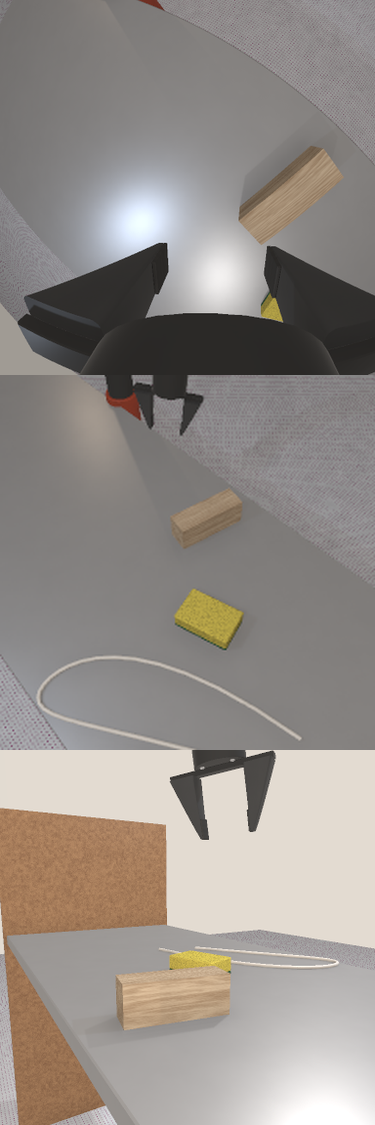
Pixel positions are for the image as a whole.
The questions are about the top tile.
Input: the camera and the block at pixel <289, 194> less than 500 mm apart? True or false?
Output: True.
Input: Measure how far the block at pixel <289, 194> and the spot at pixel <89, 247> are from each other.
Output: 423 mm.
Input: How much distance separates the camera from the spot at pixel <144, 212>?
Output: 386 mm.
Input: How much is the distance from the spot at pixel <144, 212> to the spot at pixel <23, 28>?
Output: 614 mm.
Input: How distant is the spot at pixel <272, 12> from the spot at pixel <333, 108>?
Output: 599 mm.
